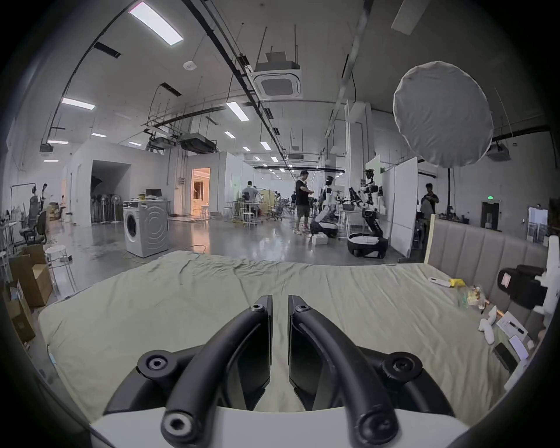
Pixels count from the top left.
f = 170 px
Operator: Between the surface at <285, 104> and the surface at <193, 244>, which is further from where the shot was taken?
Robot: the surface at <285, 104>
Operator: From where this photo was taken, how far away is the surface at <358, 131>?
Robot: 5.22 m
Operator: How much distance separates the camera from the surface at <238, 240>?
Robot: 3.66 m
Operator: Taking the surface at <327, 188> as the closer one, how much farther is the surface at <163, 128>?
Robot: 1.29 m
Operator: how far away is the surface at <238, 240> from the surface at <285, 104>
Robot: 5.69 m
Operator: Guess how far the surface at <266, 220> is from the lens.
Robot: 6.42 m
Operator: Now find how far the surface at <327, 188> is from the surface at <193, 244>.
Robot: 3.29 m
